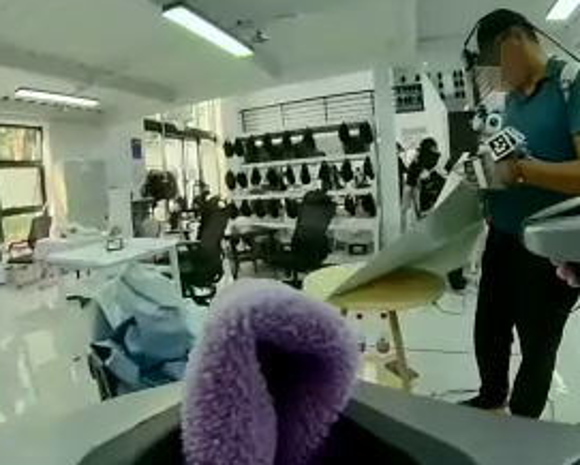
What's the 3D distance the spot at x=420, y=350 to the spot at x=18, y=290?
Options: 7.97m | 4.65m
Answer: 4.65m
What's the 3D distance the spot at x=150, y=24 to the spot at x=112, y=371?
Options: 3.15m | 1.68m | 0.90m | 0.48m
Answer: 3.15m
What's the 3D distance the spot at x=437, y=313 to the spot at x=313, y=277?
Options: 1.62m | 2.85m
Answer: 1.62m
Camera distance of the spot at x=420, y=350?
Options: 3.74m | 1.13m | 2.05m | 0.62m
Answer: 2.05m
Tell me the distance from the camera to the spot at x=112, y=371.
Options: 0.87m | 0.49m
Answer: 0.87m
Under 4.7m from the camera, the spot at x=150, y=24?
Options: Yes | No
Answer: Yes
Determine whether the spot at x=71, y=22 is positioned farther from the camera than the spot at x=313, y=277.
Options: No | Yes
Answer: Yes
